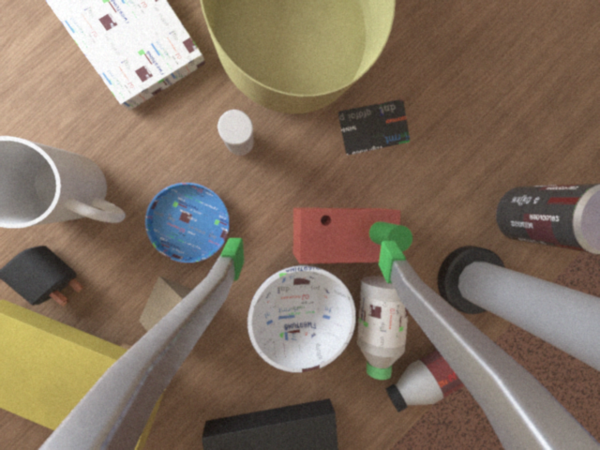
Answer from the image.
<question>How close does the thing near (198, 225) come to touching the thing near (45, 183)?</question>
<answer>~2.1 cm.</answer>
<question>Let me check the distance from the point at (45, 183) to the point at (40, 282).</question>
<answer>~10.7 cm.</answer>
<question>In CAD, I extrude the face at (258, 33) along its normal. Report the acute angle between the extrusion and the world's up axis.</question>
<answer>~0 deg.</answer>
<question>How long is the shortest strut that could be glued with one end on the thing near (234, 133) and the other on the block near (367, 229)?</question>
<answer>~8.5 cm.</answer>
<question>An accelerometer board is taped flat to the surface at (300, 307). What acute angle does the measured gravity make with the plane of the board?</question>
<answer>~90 deg.</answer>
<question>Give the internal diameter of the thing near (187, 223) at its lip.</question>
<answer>~8.7 cm.</answer>
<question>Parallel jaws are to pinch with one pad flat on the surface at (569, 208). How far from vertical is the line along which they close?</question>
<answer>~90 deg.</answer>
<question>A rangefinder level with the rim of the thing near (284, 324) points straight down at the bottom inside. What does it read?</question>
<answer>~5.1 cm.</answer>
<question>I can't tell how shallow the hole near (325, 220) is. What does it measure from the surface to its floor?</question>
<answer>~1.9 cm.</answer>
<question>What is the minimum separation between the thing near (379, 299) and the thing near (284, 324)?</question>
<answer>~2.2 cm.</answer>
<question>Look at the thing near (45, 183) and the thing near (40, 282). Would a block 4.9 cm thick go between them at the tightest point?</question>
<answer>No.</answer>
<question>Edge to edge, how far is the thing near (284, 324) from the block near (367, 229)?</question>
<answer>~0.3 cm.</answer>
